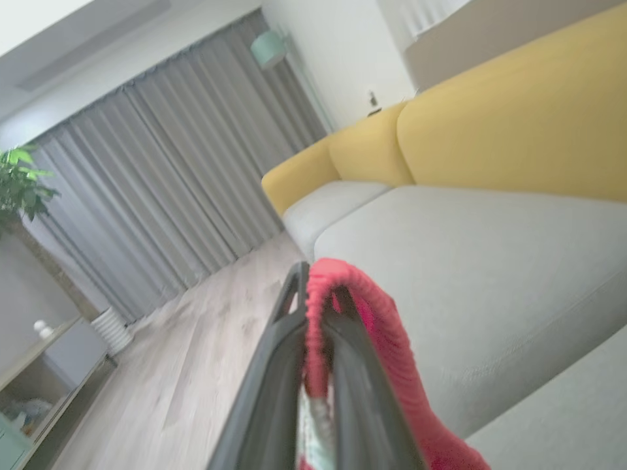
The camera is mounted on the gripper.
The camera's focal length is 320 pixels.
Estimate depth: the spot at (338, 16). 2.01 m or so.
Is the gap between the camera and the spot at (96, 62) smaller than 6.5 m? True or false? true
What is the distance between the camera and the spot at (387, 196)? It's roughly 1.46 m from the lens.
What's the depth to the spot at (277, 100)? 3.48 m, roughly.
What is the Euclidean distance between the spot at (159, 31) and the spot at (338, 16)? 2.06 m or so.
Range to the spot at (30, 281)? The camera is 2.59 m from the spot at (30, 281).
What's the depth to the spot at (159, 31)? Maybe 3.08 m.
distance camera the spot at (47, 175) Close to 2.82 m.
